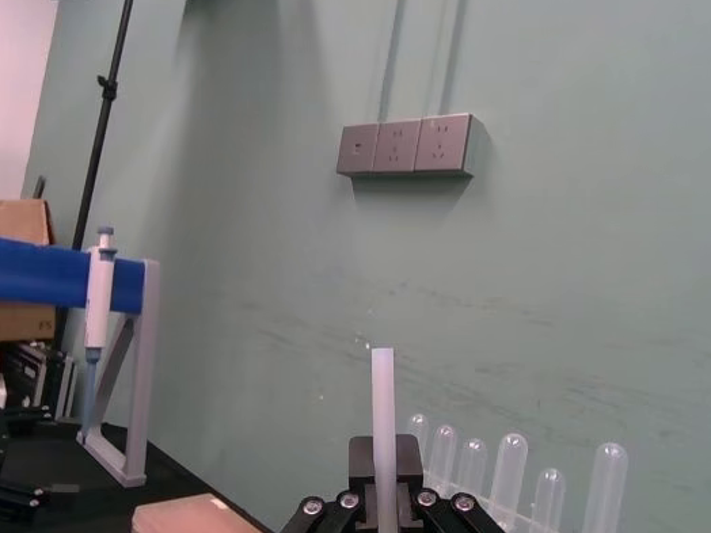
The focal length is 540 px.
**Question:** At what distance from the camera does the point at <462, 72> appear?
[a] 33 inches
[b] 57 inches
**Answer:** [a] 33 inches

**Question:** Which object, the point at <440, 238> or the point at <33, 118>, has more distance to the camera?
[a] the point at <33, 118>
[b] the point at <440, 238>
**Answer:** [a] the point at <33, 118>

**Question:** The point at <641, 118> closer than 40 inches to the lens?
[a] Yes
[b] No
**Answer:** [a] Yes

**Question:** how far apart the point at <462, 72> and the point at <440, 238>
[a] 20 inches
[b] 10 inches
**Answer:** [b] 10 inches

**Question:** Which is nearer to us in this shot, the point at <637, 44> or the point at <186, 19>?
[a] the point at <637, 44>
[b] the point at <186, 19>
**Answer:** [a] the point at <637, 44>

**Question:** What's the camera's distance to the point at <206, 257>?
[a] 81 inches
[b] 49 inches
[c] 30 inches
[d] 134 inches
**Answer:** [b] 49 inches

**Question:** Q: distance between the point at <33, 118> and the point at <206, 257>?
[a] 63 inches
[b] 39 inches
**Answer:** [a] 63 inches

